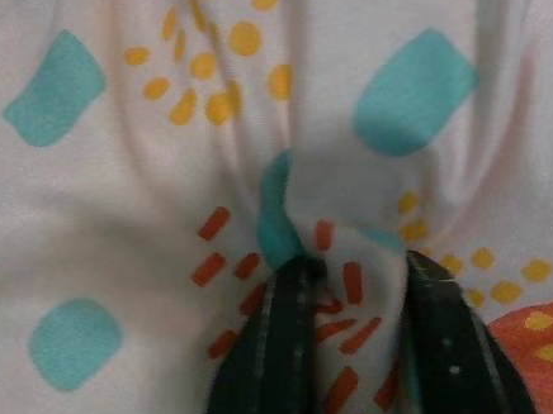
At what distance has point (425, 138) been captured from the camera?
0.283 feet

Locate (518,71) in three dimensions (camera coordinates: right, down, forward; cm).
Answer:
(4.2, -2.3, 8.6)

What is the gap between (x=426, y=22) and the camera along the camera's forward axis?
0.274 feet

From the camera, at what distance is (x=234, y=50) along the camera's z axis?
0.097 meters

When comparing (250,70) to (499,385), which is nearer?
(499,385)

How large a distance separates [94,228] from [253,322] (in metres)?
0.042

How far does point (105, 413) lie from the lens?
0.306 ft

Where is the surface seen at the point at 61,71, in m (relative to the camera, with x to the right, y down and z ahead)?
(-0.043, -0.028, 0.108)

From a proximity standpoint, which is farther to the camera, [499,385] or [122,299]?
[122,299]

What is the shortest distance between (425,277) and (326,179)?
0.079 ft

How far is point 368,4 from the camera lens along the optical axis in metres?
0.084

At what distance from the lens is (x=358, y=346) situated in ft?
0.272

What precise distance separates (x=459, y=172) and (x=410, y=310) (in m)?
0.026

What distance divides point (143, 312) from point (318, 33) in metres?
0.060

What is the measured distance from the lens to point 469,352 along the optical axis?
0.234ft

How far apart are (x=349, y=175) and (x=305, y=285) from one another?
0.021m

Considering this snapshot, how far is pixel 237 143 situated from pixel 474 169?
45mm

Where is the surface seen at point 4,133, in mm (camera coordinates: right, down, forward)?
(-56, -15, 111)

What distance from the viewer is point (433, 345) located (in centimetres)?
7.3

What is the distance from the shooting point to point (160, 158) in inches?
4.23
